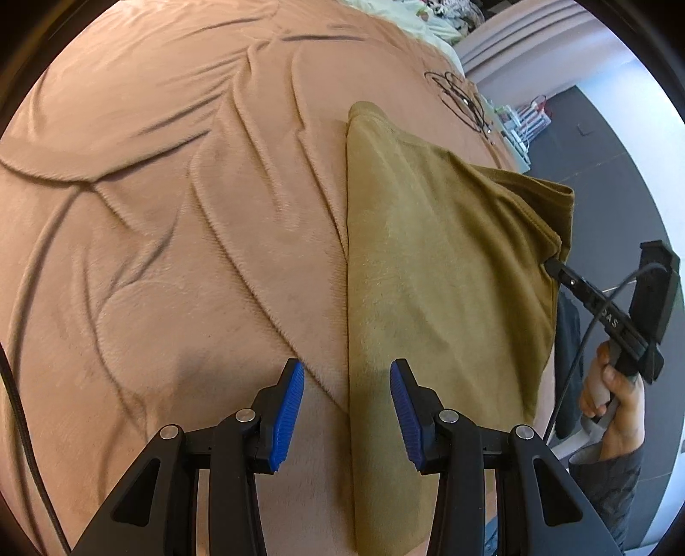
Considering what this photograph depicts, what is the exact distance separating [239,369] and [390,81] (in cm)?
41.2

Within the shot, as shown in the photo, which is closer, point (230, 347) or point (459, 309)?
point (230, 347)

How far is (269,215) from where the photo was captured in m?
0.13

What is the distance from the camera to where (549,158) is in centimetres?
108.7

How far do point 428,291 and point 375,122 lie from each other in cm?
14.6

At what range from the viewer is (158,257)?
0.09m

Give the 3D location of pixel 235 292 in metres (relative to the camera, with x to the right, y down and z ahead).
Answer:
(-0.049, -0.002, 0.113)

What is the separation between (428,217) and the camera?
0.19 meters

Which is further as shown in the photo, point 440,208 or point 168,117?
point 440,208

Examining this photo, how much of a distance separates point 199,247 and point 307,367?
76 mm

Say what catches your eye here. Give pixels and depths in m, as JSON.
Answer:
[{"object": "olive-brown fleece garment", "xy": [436, 273], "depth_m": 0.180}, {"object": "peach blanket", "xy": [171, 213], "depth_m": 0.099}]

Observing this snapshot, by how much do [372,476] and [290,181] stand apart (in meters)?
0.17

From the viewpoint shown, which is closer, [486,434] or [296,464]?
[486,434]

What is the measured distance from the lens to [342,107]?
0.649 ft

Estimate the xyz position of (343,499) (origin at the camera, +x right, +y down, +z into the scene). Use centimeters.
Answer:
(0.0, 11.0, 11.4)

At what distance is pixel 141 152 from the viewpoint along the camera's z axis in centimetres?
9.2

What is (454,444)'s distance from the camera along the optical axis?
6.1 centimetres

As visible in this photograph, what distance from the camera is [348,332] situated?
0.460ft
